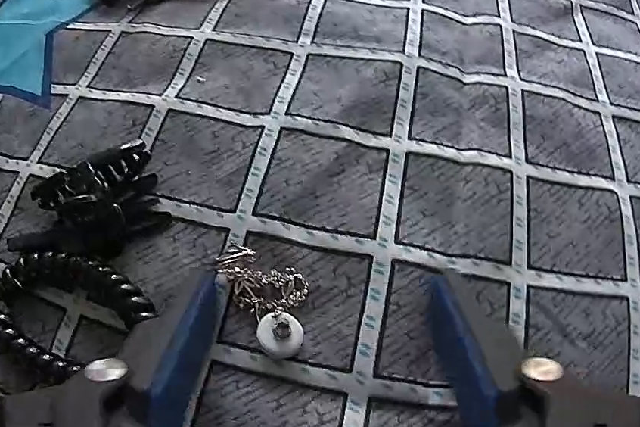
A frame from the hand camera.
(1) Moving sideways, through which edge could the grey checked cloth @ x=559, y=123 leave the frame after the shorter trip: right or left?
Solution: right
(2) Would the grey checked cloth @ x=559, y=123 get closer to the centre if the camera's view shifted right?
Solution: yes
